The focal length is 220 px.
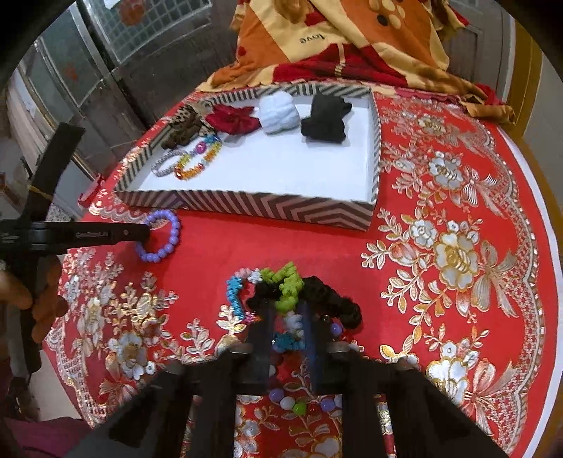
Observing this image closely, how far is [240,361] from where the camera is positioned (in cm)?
7.4

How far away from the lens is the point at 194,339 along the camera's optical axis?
15.6cm

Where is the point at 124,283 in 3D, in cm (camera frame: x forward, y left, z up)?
(19.8, 18.3, -3.8)

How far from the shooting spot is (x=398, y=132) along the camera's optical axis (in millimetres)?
225

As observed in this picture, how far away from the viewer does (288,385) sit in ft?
0.42

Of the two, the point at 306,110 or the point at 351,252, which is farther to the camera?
the point at 306,110

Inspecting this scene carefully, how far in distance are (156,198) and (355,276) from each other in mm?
221

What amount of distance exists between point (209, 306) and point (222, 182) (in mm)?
137

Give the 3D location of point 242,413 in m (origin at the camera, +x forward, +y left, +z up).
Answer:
(0.123, 0.030, -0.118)

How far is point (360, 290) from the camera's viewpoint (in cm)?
15.0

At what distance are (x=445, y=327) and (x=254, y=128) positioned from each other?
0.31 meters

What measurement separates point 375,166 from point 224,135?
227 millimetres

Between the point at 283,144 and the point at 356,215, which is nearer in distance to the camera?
the point at 356,215

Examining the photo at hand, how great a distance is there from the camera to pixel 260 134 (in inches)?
10.32

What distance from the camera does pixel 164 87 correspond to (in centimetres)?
69.6

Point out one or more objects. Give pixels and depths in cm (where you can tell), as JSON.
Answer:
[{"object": "bright patterned blanket", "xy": [334, 39]}, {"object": "multicoloured bracelet", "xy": [291, 286]}, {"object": "black scrunchie", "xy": [331, 296], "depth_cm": 13.4}, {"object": "loose bead string", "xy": [299, 405]}]

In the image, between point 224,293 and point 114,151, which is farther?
point 114,151

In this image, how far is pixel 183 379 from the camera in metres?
0.06
